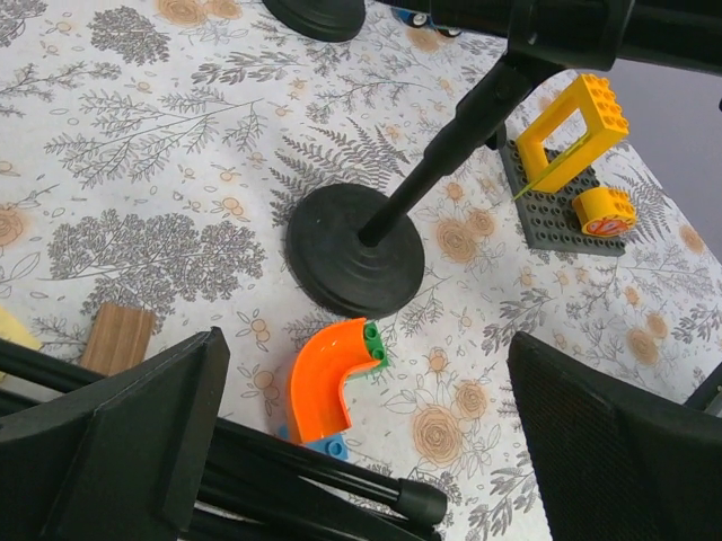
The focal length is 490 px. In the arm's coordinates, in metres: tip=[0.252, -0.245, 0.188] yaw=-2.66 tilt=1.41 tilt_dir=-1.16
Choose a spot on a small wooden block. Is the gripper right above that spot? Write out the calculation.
Small wooden block: pixel (114, 354)
Spot straight below the gripper: (247, 439)
Error right in the image ≈ -0.081 m
Error up in the image ≈ 0.037 m
Image right, in the arm's axes = (cos(yaw), sin(yaw)) = (cos(-2.66), sin(-2.66)) = (-0.886, -0.463)
Image up, in the arm's axes = (-sin(yaw), cos(yaw)) = (0.463, -0.886)
Move = error right * image right + error up * image up = -0.081 * (-0.886, -0.463) + 0.037 * (0.463, -0.886) = (0.089, 0.005) m
Goal = tip + move = (0.252, -0.245) + (0.089, 0.005) = (0.341, -0.240) m
Distance to move = sqrt(0.089^2 + 0.005^2) = 0.089 m
Lined up (within 0.02 m)? 0.089 >= 0.02, so no
